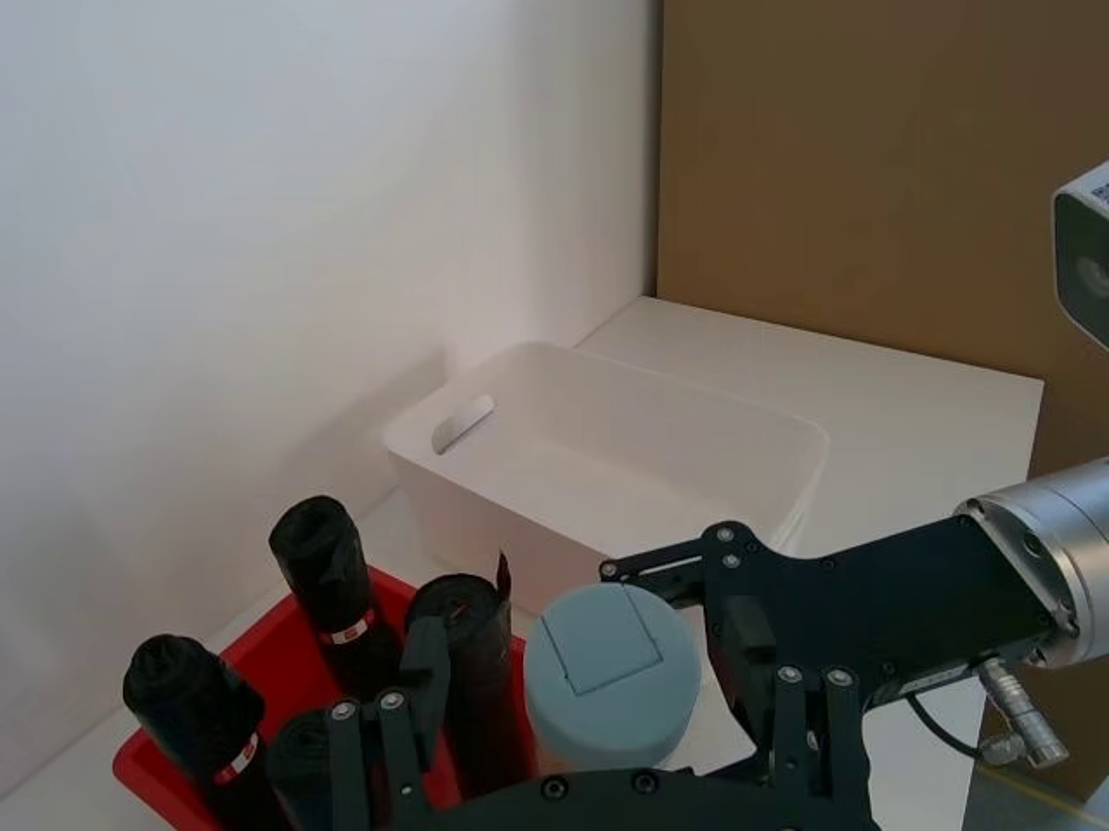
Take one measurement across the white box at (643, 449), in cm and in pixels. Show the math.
Physical size ≈ 29.7 cm
Edge pixels: (412, 507), (787, 414)
Size in pixels = √((787 - 412)² + (507 - 414)²) = 386 px
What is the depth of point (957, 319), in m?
0.766
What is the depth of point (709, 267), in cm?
90.6
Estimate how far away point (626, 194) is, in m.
0.878
